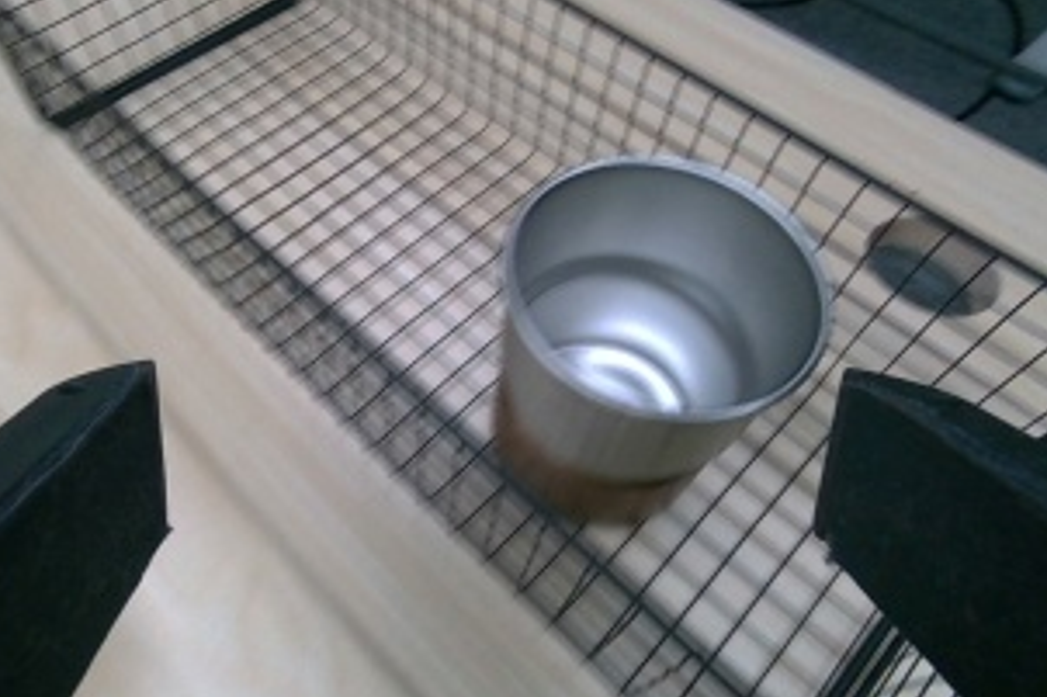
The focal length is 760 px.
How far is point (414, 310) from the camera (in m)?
0.282
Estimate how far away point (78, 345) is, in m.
0.274
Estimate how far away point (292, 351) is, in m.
0.273
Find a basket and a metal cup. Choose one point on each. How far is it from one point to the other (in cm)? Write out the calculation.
Basket: at (320, 84), depth ≈ 34.9 cm
Metal cup: at (663, 279), depth ≈ 22.6 cm
Gap in the image plane ≈ 15.5 cm
Depth gap = 34.9 - 22.6 = 12.3 cm
Total distance = √(gap in the image plane² + depth gap²) = √(15.5² + 12.3²) = 19.8 cm
